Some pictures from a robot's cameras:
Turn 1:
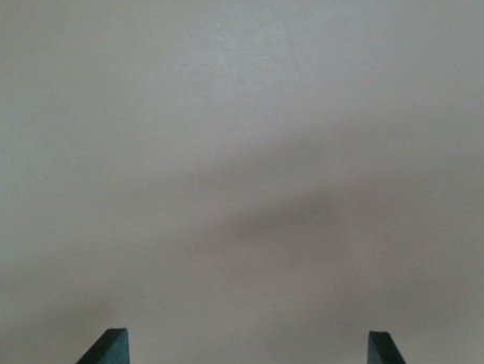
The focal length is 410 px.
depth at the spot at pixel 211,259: 52.6 cm
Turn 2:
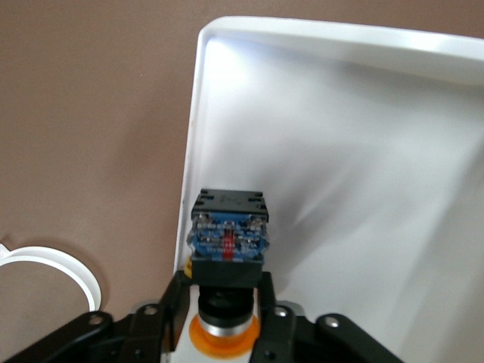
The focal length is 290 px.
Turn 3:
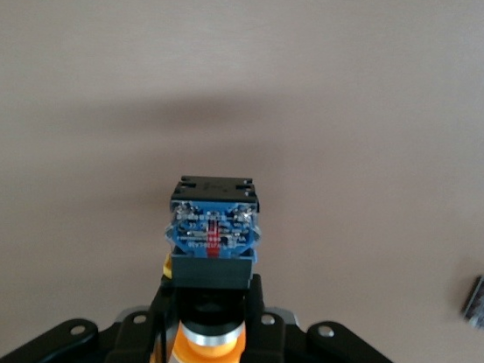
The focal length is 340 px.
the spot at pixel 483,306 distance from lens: 42.4 cm
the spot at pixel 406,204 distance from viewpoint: 39.3 cm
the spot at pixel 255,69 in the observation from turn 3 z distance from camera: 32.7 cm
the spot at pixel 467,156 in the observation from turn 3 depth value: 38.4 cm
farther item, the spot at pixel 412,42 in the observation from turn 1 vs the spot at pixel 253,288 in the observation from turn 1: the spot at pixel 253,288 in the observation from turn 1
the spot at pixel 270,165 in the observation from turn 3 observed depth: 35.9 cm
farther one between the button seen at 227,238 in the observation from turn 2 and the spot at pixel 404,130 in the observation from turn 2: the spot at pixel 404,130 in the observation from turn 2
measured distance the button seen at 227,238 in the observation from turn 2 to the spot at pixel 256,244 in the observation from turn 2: 1.4 cm
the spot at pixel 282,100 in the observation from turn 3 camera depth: 34.0 cm
